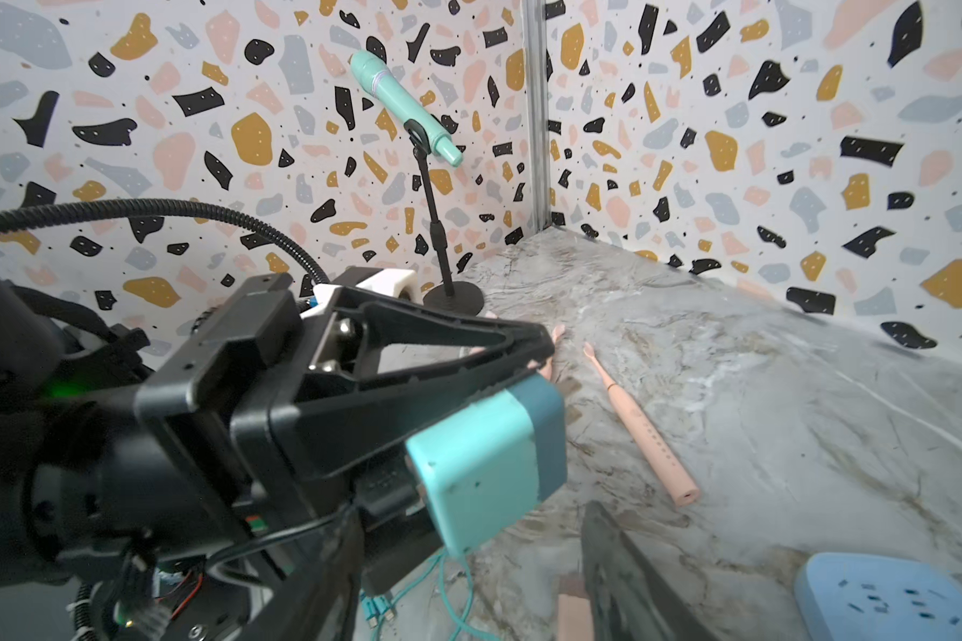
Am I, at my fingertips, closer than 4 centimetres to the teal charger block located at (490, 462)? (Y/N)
Y
